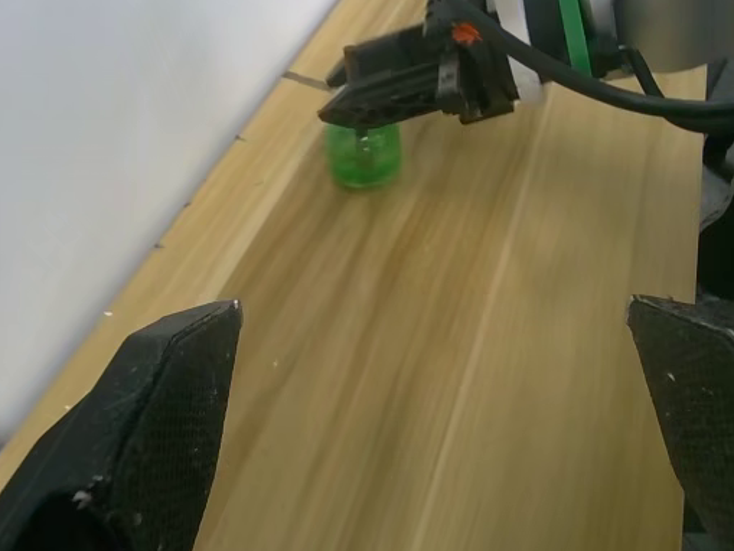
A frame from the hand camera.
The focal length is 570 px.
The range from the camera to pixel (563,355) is 264 mm.
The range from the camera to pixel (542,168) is 333 mm.
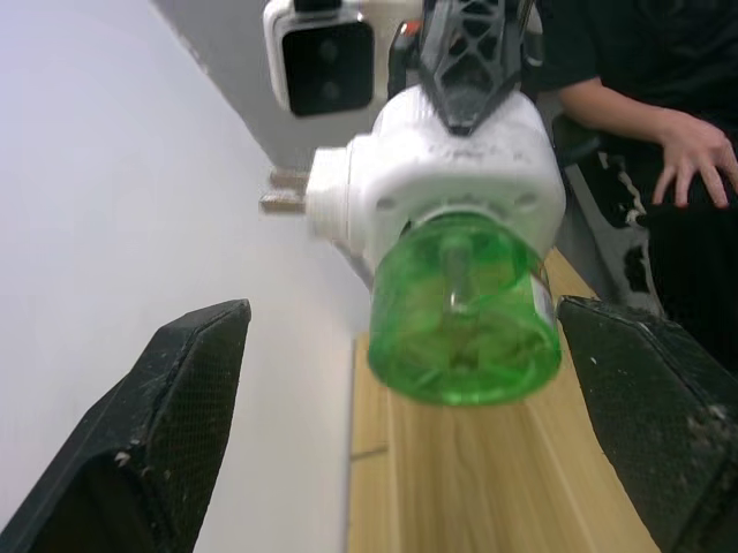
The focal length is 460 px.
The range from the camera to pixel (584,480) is 309 mm.
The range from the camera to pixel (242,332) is 97 mm.
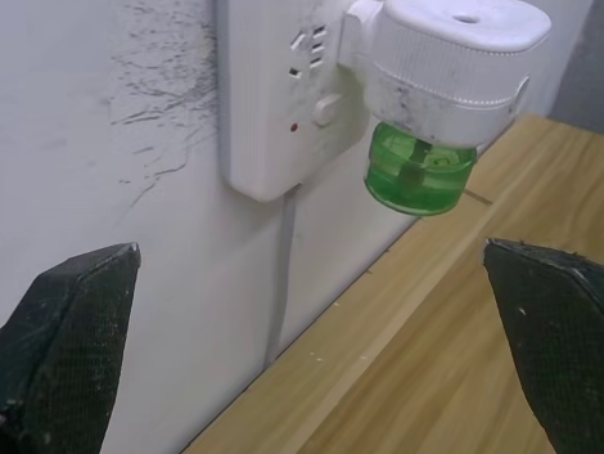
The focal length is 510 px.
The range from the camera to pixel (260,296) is 333 mm.
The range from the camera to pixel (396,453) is 338 mm.
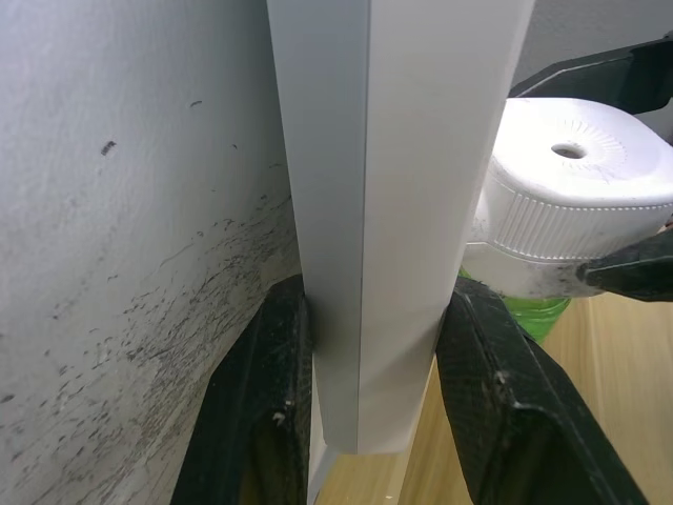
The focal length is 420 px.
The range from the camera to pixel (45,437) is 68 mm.
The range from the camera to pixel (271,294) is 85 mm.
